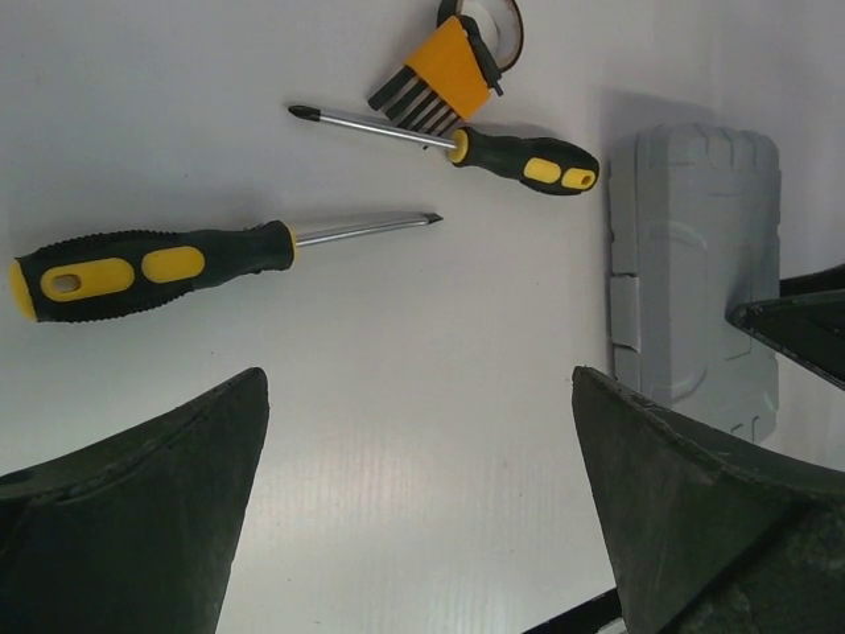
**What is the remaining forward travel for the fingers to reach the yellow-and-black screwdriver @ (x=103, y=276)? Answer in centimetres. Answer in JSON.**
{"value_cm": 2.1}

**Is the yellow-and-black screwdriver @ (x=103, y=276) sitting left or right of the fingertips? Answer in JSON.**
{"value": "left"}

